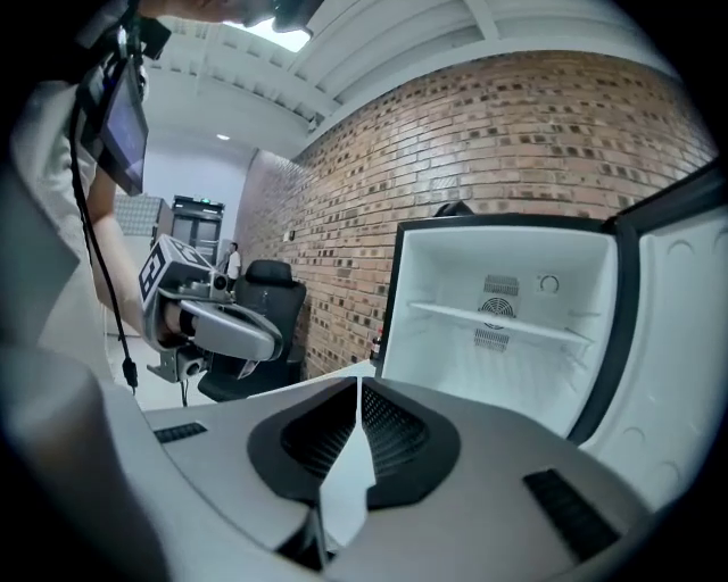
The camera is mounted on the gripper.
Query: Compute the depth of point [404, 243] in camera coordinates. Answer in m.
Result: ~0.359 meters.
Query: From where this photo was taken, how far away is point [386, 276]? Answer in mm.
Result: ~804 millimeters.
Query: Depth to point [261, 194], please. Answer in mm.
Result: ~2650 millimeters.
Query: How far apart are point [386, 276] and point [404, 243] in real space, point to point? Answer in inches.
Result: ~17.6 inches.
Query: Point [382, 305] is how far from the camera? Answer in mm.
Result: ~813 millimeters.
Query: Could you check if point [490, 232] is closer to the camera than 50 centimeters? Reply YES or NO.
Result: YES.
